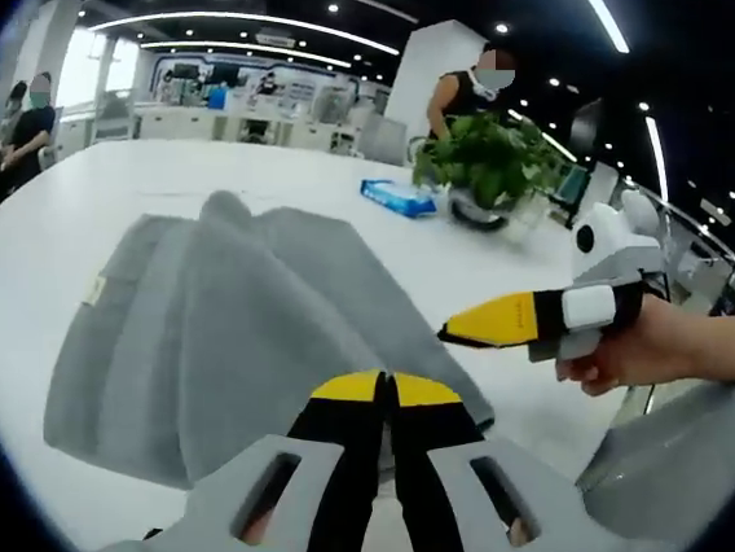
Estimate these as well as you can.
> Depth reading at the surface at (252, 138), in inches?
171.8in
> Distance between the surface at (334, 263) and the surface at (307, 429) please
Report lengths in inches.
9.8in
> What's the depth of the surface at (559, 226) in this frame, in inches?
50.3in
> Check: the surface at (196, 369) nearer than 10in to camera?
yep
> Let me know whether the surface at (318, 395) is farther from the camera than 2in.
yep
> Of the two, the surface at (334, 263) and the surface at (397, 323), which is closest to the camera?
the surface at (397, 323)
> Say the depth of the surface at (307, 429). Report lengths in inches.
2.8in
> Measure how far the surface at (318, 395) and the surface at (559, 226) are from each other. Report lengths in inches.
65.4in
